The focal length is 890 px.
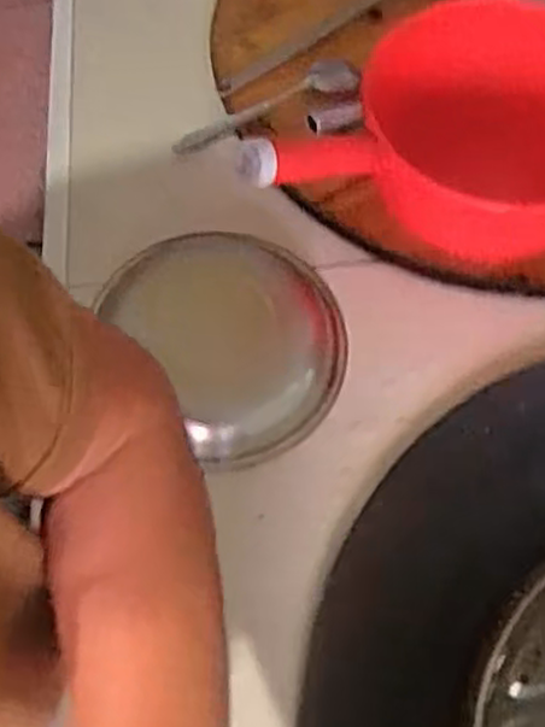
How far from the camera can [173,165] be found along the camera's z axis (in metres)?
0.729

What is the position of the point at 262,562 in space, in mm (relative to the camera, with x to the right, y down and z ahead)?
(-8, 123, 599)

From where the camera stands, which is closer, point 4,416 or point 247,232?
point 4,416

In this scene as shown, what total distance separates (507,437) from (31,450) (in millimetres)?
469

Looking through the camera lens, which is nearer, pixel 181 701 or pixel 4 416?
pixel 4 416

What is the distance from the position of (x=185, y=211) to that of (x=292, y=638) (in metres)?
0.323

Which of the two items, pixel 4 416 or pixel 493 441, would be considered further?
pixel 493 441

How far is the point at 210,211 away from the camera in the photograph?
71.1 cm

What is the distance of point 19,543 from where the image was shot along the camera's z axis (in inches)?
13.61

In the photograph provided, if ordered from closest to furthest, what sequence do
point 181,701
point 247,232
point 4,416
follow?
point 4,416 → point 181,701 → point 247,232

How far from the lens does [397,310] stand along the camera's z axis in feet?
2.244

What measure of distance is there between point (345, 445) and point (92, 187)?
11.47 inches

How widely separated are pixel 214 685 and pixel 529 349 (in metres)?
0.378

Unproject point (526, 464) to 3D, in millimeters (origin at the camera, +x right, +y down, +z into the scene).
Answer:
(191, 72, 721)

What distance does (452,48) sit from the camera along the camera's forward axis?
2.201 ft

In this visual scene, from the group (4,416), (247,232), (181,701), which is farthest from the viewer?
(247,232)

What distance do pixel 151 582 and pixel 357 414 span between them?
30.1cm

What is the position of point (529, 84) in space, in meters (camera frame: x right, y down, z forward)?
(0.198, -0.214, 0.675)

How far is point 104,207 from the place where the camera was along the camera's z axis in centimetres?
70.7

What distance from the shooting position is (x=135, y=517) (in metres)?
0.370

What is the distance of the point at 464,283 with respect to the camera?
69.3 centimetres

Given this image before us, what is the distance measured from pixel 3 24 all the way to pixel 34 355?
650 millimetres

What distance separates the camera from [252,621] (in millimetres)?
596
